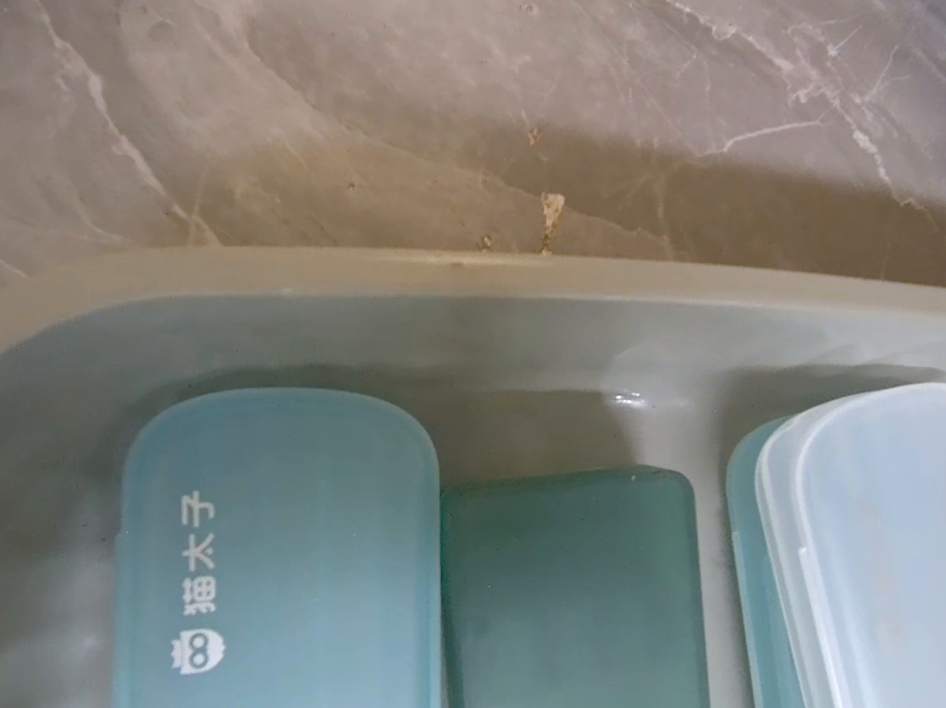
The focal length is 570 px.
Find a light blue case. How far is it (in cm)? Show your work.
Pixel: (276, 550)
Edges: (113, 669), (440, 669)
Size in pixels = 440 - 113 = 327 px
Real size ~ 7.5 cm
Depth = focal length * real size / size in pixels = 570 * 7.5 / 327 = 13.1 cm
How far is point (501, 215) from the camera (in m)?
0.180
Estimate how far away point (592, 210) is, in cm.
18.7
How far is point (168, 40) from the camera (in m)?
0.160
